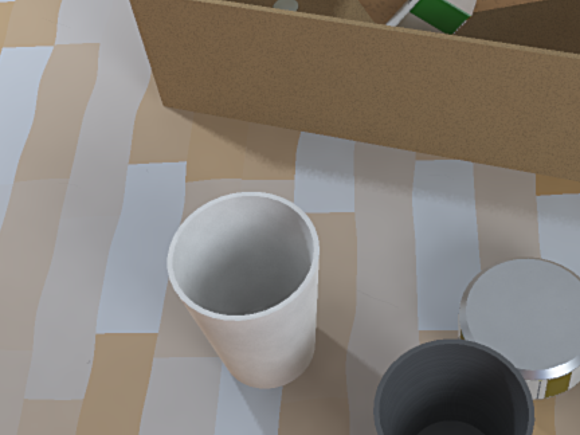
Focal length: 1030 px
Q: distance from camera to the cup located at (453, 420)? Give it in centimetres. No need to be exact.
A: 62
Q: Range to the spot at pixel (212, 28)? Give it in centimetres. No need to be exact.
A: 71
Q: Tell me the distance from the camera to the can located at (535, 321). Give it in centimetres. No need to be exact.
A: 62
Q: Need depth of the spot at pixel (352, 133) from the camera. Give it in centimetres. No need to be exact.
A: 75
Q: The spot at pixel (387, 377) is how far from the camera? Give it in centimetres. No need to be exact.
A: 56
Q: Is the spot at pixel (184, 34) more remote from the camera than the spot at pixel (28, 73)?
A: no
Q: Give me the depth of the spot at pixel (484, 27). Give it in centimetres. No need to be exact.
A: 80
